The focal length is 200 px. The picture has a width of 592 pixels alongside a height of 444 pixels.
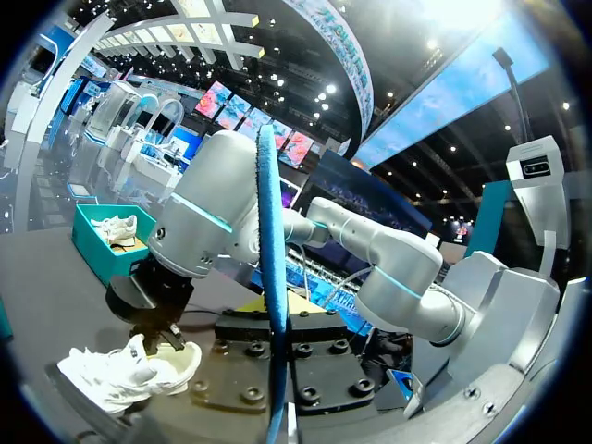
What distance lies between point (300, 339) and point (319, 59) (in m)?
5.47

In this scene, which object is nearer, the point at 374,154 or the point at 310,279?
the point at 310,279

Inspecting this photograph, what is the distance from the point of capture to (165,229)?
0.19m

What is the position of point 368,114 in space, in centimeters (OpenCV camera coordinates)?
(211.8, -286.2, 436.7)

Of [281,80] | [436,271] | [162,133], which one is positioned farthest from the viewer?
[281,80]

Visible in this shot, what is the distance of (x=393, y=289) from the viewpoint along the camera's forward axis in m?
0.29

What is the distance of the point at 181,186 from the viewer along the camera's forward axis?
0.20m

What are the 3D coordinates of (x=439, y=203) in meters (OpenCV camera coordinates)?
(5.762, -0.663, 5.858)

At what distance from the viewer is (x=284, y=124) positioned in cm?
679.2

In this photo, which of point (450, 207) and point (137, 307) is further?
point (450, 207)

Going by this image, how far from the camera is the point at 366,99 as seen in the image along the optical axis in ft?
12.73

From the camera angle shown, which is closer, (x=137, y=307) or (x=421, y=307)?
(x=137, y=307)

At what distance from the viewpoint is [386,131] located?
4.16 m

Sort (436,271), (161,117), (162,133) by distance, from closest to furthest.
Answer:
(436,271)
(161,117)
(162,133)

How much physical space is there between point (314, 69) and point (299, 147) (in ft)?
10.32

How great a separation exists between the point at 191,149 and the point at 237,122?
2.00 metres

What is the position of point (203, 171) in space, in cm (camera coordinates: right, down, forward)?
(-9.8, -5.6, 20.2)

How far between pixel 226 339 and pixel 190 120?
839.5cm

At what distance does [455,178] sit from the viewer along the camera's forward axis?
4396 mm

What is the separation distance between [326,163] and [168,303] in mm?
2367

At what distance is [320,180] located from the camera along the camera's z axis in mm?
2349

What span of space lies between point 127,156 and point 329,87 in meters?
6.03

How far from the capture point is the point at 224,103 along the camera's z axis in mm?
6340
